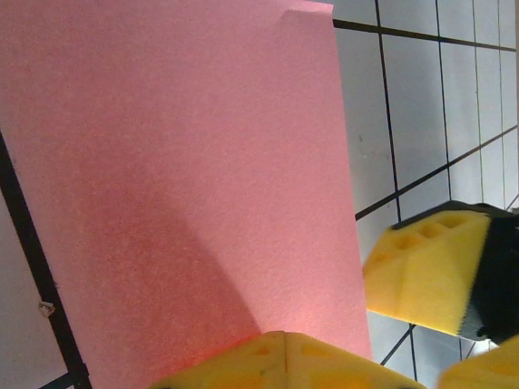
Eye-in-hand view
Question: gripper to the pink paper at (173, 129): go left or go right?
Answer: The pink paper? left.

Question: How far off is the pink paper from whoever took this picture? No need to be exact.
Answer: Around 12 centimetres.

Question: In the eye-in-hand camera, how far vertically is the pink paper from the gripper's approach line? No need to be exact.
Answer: The pink paper is 5 centimetres up.

